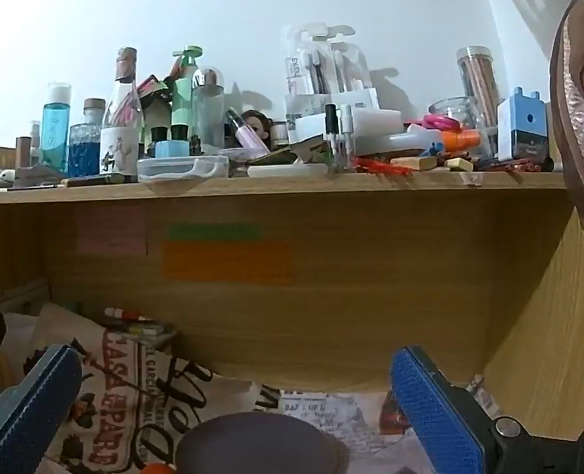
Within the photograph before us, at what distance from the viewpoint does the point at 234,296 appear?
548 mm

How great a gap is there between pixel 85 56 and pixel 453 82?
2.111ft

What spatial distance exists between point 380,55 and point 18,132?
701mm

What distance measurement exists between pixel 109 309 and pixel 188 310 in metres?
0.142

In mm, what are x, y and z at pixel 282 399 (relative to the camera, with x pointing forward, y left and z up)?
(540, 9, -255)

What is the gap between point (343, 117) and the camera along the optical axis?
12.26 inches

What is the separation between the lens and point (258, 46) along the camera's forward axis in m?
0.524

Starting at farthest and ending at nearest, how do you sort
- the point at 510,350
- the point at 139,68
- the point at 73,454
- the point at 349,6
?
the point at 139,68, the point at 349,6, the point at 510,350, the point at 73,454

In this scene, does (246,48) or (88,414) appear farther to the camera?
(246,48)

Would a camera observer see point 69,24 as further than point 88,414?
Yes

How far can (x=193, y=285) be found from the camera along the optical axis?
55.4cm

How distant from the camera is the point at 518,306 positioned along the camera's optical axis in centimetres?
41.2

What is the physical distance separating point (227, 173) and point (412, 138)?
0.602 ft

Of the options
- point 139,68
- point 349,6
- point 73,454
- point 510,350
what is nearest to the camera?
point 73,454

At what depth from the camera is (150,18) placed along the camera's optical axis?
21.00 inches

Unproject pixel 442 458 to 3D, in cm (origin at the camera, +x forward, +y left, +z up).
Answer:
(7.4, -4.0, -5.4)

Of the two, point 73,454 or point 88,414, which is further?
point 88,414

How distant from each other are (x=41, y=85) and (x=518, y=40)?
856 mm

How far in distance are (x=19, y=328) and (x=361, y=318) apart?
53.4cm

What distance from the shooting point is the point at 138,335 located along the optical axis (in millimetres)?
490

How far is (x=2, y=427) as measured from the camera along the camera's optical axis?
0.053m

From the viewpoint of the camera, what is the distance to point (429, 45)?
497 mm

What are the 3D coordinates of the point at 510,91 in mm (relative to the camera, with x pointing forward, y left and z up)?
(482, -360, 230)
